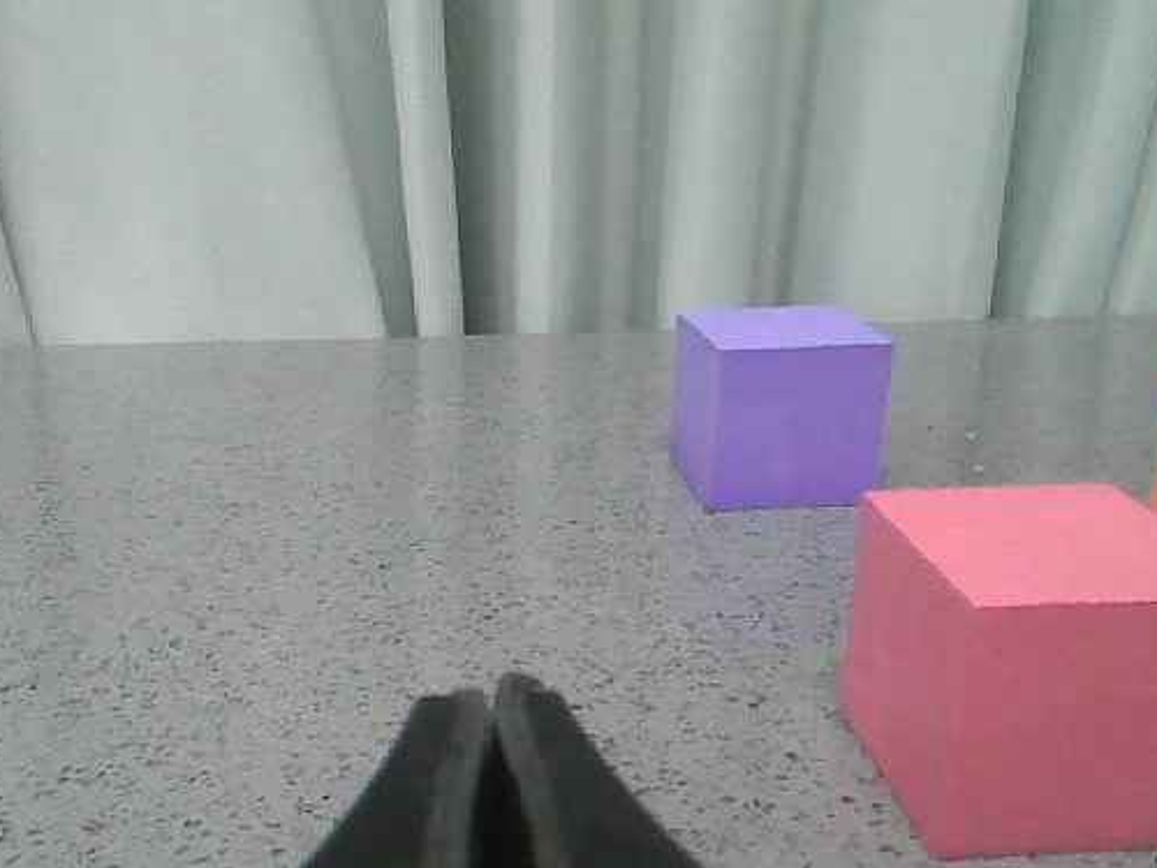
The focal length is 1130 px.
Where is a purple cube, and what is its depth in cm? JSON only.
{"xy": [783, 403], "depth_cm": 38.9}
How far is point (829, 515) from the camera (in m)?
0.397
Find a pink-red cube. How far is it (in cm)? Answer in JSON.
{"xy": [1040, 660], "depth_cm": 21.6}
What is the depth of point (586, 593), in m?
0.345
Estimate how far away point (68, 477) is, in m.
0.443
